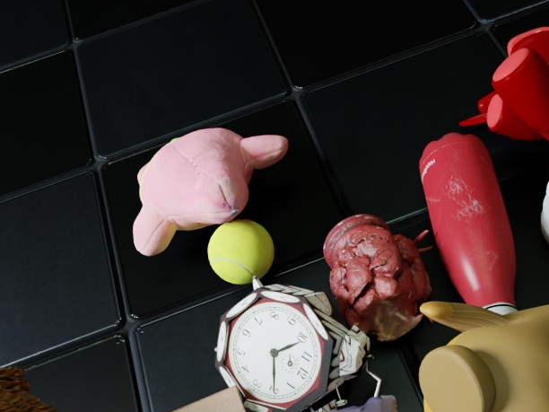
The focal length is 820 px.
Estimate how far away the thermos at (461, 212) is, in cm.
78.3
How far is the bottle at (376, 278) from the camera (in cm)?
77.2
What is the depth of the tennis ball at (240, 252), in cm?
82.4
